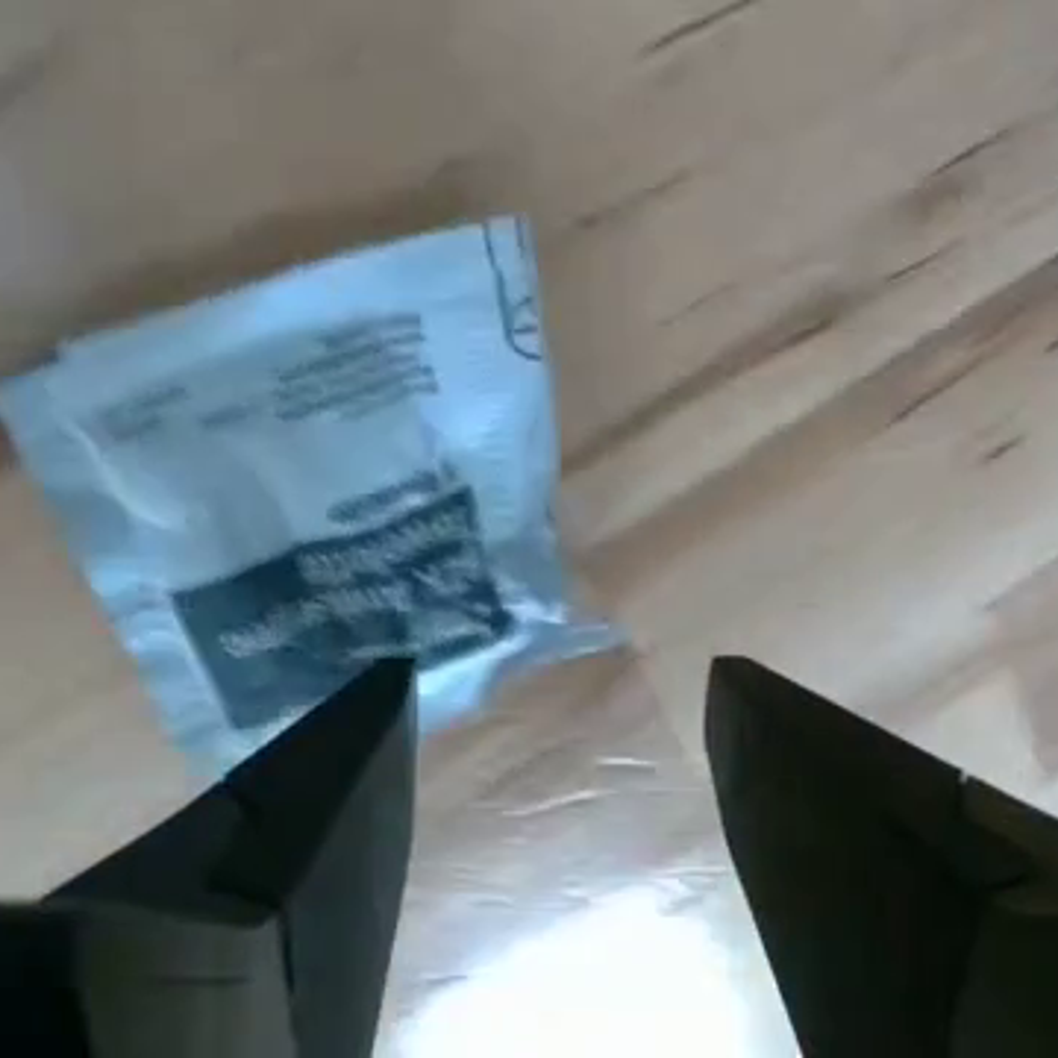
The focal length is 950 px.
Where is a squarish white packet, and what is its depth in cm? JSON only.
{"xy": [307, 530], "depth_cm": 10.5}
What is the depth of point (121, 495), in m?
0.10
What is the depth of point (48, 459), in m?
0.10
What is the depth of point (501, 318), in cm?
10.2
